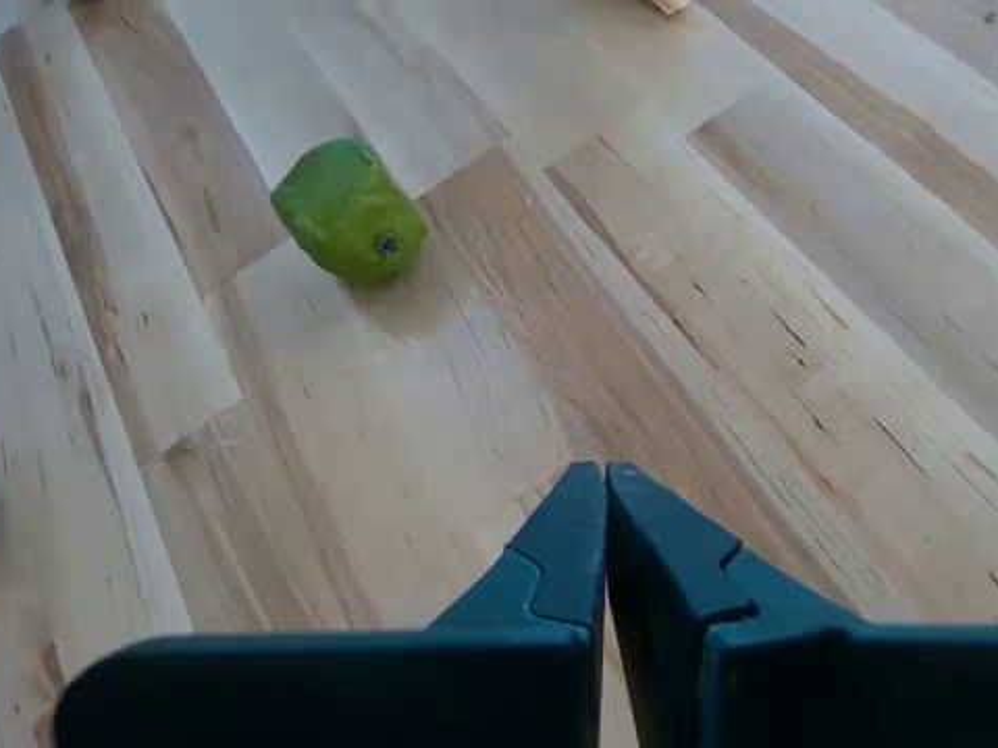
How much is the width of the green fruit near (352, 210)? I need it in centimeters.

3.6

